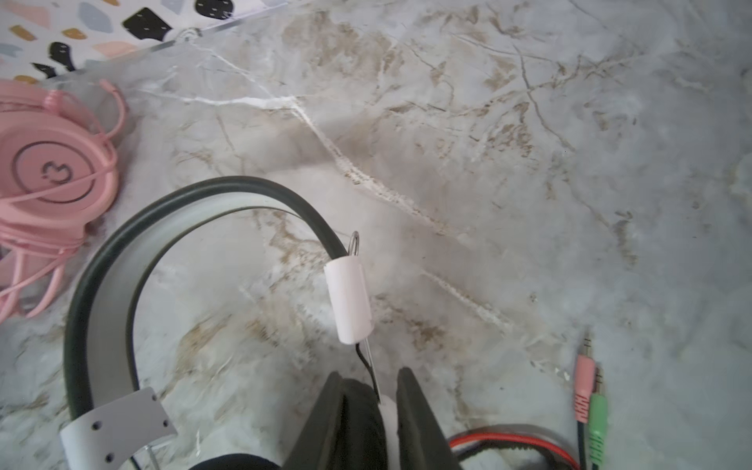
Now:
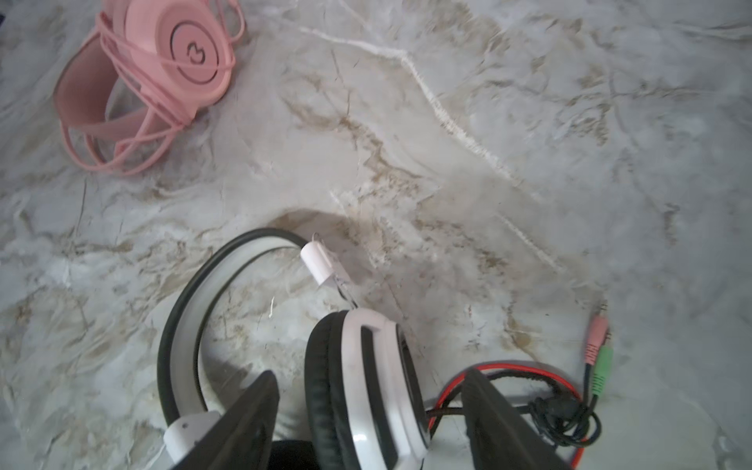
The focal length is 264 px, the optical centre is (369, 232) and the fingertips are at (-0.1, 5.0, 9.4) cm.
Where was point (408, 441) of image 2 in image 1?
out of view
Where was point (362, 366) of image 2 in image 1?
out of view
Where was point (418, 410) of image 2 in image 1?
out of view
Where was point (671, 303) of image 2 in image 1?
[647, 341]
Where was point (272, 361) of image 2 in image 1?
out of view
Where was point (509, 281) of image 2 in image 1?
[451, 354]
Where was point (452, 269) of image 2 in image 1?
[384, 353]
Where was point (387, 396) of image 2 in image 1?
out of view
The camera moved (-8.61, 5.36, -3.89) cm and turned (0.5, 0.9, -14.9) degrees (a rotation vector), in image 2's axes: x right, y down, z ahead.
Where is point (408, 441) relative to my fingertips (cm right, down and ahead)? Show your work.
Same point in image 1: out of view, so can't triangulate
Depth: about 13.2 cm
Right of the camera: about 1.9 cm
Down from the camera: about 9.8 cm
Offset = (right, down, depth) - fingertips = (1.9, 9.8, 13.2) - (-0.1, 5.0, 9.4) = (2.0, 4.8, 3.8) cm
Would the fingertips close on that exact spot? no
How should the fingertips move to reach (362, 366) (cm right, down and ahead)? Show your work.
Same point in image 1: out of view, so can't triangulate
Depth: about 13.8 cm
Right of the camera: about -0.4 cm
Down from the camera: about 6.5 cm
Offset = (right, down, depth) - fingertips = (-0.4, 6.5, 13.8) - (-0.1, 5.0, 9.4) = (-0.3, 1.5, 4.4) cm
Would the fingertips close on that exact spot? no
